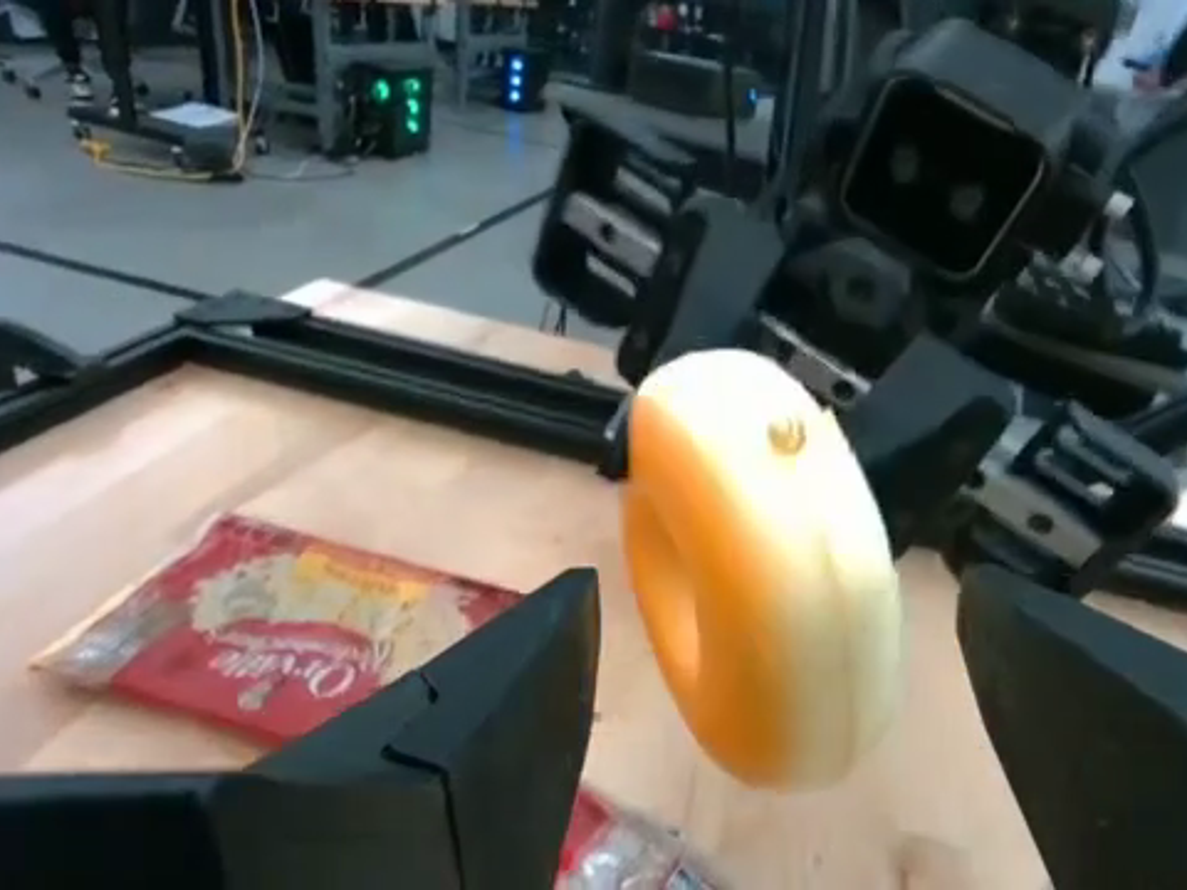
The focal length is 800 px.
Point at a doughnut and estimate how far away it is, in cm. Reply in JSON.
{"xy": [760, 567], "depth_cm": 11.4}
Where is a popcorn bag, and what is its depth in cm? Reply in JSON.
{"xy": [283, 619], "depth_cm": 32.5}
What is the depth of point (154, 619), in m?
0.316
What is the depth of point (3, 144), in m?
3.558
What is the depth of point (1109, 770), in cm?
7.3
